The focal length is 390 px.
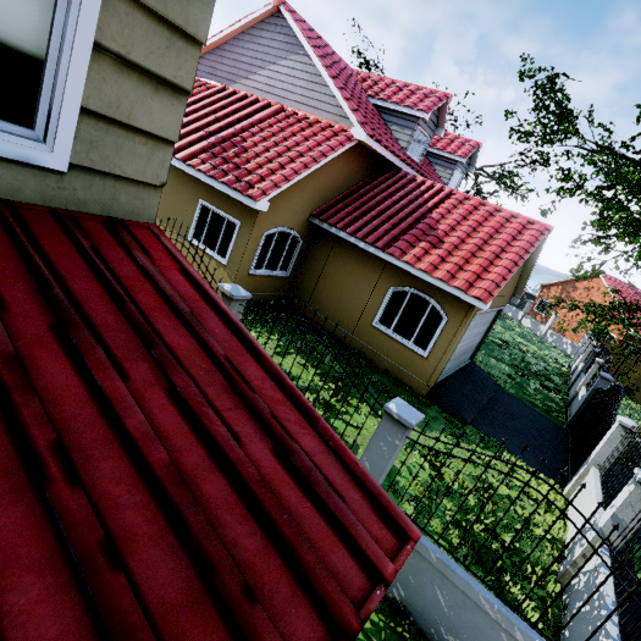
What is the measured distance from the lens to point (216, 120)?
13613 millimetres

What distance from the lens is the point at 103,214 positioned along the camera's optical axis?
2.01 m

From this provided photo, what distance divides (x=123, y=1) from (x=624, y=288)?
41241 millimetres

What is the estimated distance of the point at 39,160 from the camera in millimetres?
1682

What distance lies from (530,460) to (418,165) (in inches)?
470

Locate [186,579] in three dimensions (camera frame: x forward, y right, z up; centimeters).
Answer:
(95, -32, -62)

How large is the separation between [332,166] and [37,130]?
1185 centimetres

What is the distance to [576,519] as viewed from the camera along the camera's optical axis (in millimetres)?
8415

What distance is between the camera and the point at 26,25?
1475 millimetres

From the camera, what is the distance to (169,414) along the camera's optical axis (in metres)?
1.29

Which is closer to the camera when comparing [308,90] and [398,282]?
[398,282]

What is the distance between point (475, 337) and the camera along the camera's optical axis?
14.5 m

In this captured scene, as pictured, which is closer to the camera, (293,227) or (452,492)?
(452,492)

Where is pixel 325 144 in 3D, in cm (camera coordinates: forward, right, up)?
(1195, 15, 548)

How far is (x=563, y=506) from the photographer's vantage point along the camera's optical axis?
9572 millimetres

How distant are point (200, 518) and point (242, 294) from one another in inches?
220

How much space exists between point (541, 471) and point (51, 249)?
12.3m

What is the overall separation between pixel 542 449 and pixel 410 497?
6.94m

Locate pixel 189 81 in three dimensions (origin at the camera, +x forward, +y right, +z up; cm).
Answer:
(199, -68, 125)

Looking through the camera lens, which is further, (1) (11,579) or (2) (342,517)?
(2) (342,517)

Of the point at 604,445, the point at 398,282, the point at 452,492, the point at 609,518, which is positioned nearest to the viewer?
the point at 609,518

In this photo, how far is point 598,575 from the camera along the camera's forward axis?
19.7ft

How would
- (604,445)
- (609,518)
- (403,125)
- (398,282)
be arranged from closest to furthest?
(609,518) → (604,445) → (398,282) → (403,125)
